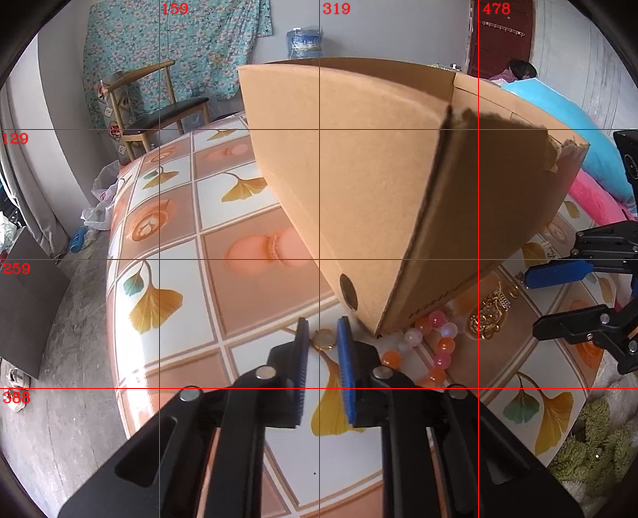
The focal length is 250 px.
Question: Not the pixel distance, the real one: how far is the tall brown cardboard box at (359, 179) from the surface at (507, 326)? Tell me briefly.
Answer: Around 131 millimetres, point to point.

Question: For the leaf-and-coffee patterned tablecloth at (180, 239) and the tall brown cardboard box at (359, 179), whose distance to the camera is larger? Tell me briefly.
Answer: The leaf-and-coffee patterned tablecloth is further.

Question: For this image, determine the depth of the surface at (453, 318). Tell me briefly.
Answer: Maybe 123 millimetres.

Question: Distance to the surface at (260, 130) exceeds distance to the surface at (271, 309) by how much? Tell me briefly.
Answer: Something like 23 millimetres.

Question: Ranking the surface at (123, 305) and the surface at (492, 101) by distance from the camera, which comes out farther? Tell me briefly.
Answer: It would be the surface at (492, 101).

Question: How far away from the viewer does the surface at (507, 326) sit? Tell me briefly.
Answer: Its depth is about 116 millimetres.

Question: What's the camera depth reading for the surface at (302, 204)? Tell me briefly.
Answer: Close to 130 millimetres.

